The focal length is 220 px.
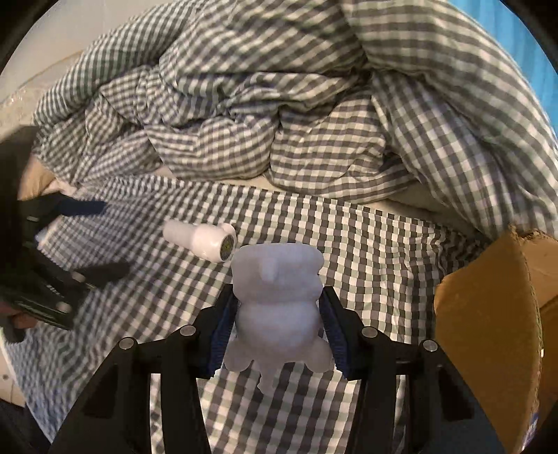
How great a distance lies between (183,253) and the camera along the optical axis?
0.875 feet

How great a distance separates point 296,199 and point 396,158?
154 millimetres

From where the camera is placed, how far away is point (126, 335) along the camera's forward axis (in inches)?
7.14

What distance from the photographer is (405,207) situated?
0.947ft

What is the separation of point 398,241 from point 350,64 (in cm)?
24.7

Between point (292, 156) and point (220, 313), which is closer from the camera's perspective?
point (220, 313)

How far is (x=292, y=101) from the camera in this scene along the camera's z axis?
9.38 inches

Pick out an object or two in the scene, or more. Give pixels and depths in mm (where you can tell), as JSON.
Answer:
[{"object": "open cardboard box", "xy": [488, 332]}, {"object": "crumpled checked duvet", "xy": [279, 105], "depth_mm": 248}, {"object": "pale plush toy", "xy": [277, 297], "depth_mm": 95}]

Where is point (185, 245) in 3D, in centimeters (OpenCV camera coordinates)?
(-11.6, 1.4, 25.1)

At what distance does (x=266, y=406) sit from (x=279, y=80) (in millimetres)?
350

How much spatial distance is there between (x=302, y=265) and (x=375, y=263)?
0.183 meters

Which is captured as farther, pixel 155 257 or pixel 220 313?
pixel 155 257

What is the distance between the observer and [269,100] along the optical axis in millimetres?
240

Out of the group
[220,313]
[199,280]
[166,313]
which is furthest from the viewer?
[199,280]

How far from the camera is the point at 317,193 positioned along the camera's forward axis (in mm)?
301

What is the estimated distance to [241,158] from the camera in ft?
1.021

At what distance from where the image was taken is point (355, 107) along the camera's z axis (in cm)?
23.8

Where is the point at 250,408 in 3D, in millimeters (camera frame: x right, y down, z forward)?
(-26, 159, 149)
